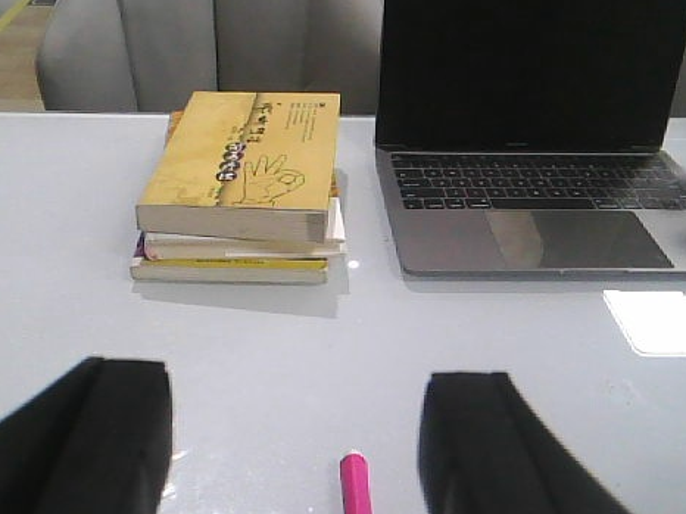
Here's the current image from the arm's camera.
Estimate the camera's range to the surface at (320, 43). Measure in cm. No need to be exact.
102 centimeters
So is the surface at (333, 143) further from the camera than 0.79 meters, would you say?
no
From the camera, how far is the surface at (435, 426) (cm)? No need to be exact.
10 centimeters
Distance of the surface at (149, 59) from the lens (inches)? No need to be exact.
40 inches
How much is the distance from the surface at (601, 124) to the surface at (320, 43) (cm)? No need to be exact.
43 centimeters
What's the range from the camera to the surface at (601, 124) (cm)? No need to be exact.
76 centimeters
